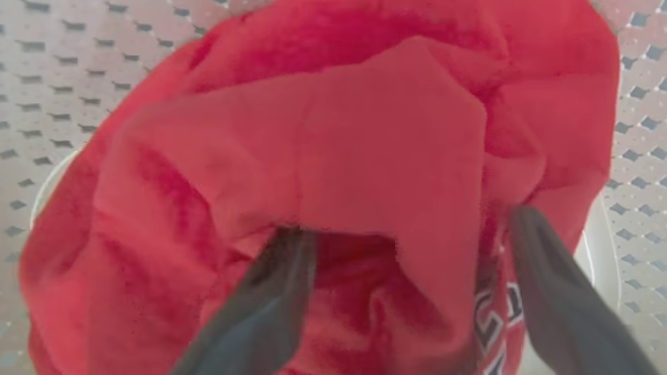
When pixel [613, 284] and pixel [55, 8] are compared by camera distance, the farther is pixel [613, 284].
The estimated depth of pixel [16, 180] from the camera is 20 centimeters.
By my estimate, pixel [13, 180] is 20 centimeters from the camera.
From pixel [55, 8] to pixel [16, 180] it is 8 centimeters.
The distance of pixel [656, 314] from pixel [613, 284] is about 2 centimeters.
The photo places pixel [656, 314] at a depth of 20 centimeters.
